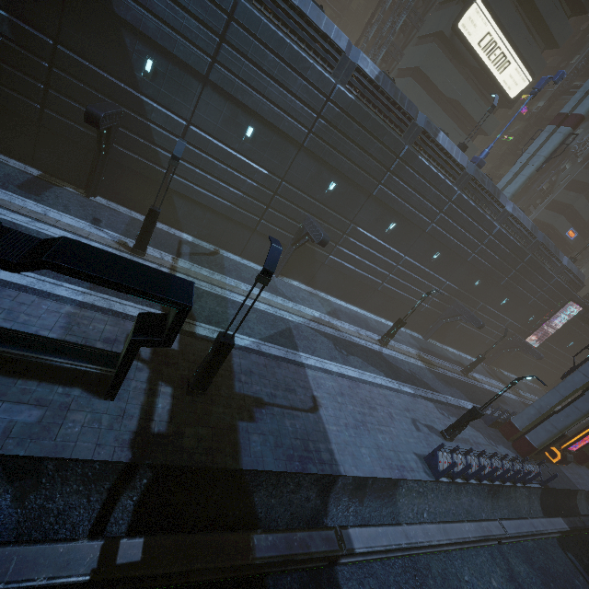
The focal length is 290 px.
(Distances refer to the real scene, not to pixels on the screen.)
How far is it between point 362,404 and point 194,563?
9.75 meters

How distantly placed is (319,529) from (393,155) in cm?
2010

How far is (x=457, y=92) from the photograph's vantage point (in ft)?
95.5

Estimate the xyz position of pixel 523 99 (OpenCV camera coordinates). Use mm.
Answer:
(32955, -28049, 42438)

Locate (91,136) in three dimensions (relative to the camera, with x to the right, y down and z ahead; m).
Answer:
(-10.42, -8.10, 15.12)

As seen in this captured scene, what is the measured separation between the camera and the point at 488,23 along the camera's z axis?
25766 millimetres

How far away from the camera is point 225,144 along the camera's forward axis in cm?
1708

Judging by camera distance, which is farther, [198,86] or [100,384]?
[198,86]

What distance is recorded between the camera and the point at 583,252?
50.2 metres

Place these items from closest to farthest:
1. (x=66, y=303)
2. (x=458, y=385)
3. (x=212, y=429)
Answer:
(x=212, y=429) < (x=66, y=303) < (x=458, y=385)

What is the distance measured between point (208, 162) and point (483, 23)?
1112 inches

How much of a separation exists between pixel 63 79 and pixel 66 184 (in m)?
4.86

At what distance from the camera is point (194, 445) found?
8336mm

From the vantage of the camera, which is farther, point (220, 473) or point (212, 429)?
point (212, 429)

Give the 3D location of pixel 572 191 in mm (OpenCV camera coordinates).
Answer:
(36956, -13622, 39094)

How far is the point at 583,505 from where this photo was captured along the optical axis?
2116cm

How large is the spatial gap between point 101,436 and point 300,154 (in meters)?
17.1

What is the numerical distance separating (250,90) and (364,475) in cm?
1878

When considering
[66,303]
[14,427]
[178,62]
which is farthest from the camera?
[178,62]

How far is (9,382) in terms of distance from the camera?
23.3 ft

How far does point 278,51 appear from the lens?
49.0 feet

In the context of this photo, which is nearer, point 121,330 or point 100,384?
point 100,384

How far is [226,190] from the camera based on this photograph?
712 inches
